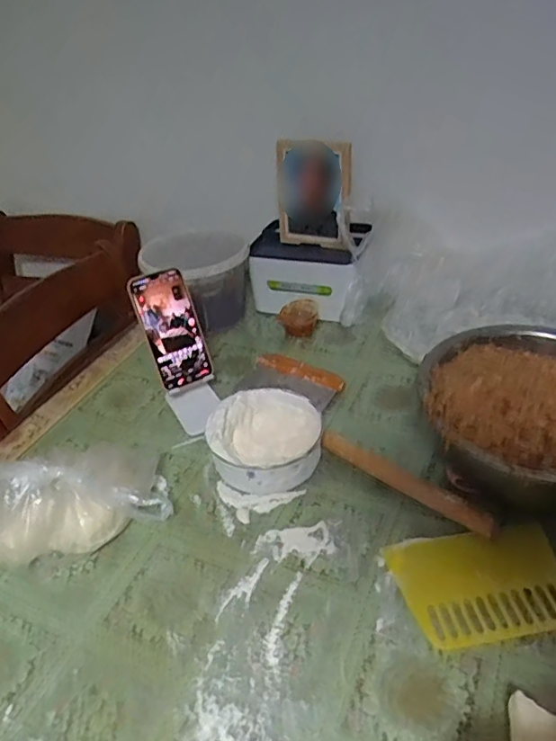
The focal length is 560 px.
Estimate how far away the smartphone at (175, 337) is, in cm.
76.4
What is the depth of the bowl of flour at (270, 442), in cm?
69.1
